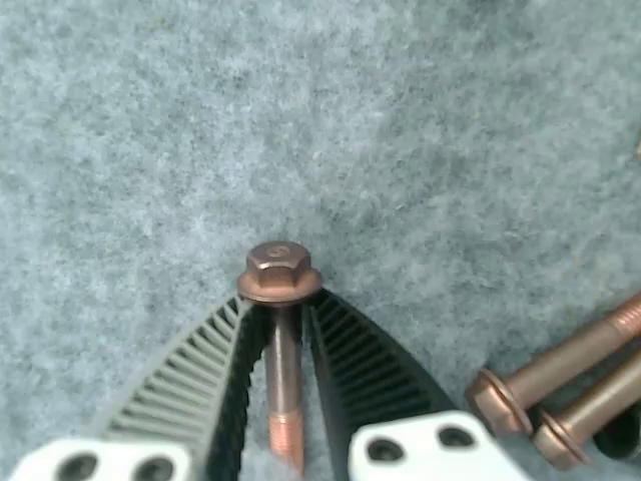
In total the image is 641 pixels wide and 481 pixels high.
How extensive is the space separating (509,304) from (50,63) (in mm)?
147

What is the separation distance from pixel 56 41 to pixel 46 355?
3.52 inches

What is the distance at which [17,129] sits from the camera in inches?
5.03

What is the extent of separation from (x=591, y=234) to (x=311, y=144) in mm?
85

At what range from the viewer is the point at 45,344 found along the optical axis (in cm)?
13.2

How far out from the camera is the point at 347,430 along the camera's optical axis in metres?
0.081

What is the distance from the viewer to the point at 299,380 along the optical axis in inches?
4.66

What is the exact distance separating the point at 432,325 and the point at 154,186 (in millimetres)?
89

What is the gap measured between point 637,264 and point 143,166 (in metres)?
0.145

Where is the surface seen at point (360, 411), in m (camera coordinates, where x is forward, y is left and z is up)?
(0.084, -0.008, -0.031)

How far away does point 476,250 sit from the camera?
0.131 m

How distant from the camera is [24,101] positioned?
127 millimetres

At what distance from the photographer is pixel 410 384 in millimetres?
87

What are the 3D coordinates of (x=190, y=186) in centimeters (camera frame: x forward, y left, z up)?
(12.9, 3.7, 1.6)

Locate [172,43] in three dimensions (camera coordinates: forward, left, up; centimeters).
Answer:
(12.6, 4.1, 5.6)

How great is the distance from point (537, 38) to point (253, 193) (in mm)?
91

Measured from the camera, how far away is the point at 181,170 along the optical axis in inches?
5.06

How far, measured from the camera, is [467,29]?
0.127 m
